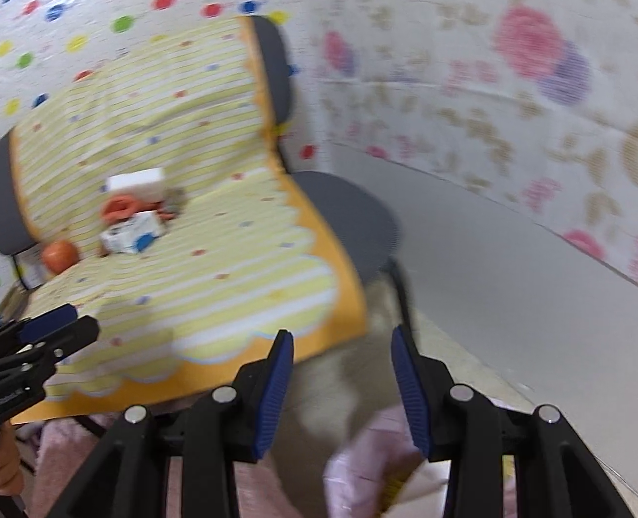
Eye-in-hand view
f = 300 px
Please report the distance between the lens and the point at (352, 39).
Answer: Roughly 22 in.
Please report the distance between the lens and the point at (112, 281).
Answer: Roughly 13 in.
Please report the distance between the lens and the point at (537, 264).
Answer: Roughly 16 in.
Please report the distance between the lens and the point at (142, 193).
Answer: Roughly 18 in.
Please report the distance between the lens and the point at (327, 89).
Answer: Roughly 29 in.
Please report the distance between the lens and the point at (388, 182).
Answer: Roughly 27 in.
